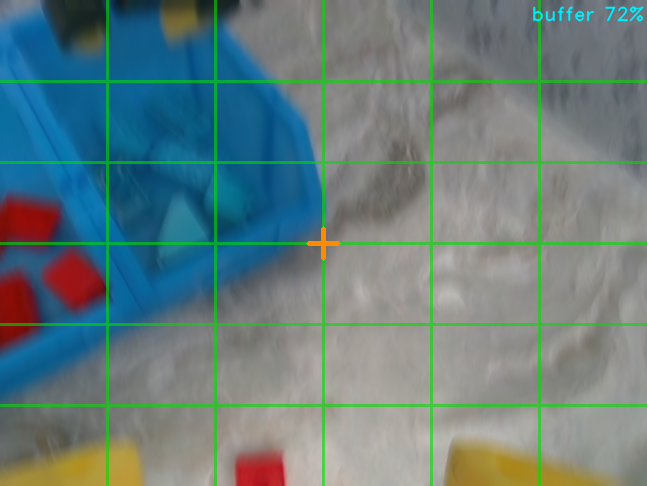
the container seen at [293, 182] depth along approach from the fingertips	28.9 cm
